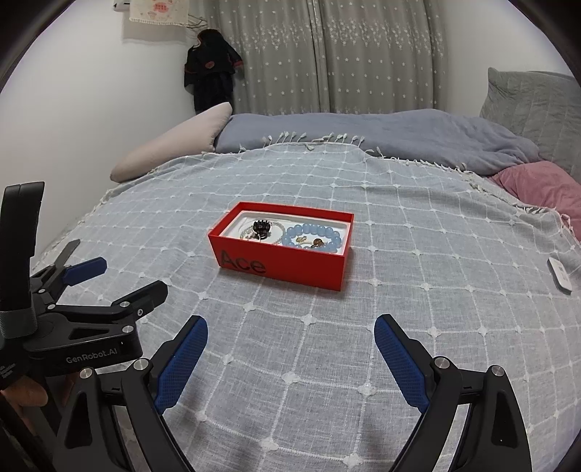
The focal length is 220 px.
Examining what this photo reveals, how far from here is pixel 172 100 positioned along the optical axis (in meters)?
1.55

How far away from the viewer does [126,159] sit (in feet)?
2.51

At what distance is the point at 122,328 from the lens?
0.315ft

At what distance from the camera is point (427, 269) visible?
0.28m

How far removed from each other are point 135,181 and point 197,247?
0.62 m

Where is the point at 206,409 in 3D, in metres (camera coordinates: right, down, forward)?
(-0.081, 0.146, 0.166)

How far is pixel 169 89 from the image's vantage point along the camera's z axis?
4.775 ft

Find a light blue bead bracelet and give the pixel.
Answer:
[313, 232]

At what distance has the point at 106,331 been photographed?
0.298 feet

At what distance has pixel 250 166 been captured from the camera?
66.7cm

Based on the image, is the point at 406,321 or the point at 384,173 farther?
the point at 384,173

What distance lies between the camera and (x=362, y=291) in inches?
10.39

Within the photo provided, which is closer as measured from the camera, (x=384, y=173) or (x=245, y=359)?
(x=245, y=359)

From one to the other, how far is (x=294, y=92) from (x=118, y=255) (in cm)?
223.0

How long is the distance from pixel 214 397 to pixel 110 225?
589 mm

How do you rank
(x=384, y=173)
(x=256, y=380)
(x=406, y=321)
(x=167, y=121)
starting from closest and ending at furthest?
(x=256, y=380) → (x=406, y=321) → (x=384, y=173) → (x=167, y=121)

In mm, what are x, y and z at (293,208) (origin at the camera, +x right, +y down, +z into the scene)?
(4, -68, 322)

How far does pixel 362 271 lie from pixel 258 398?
0.665 feet
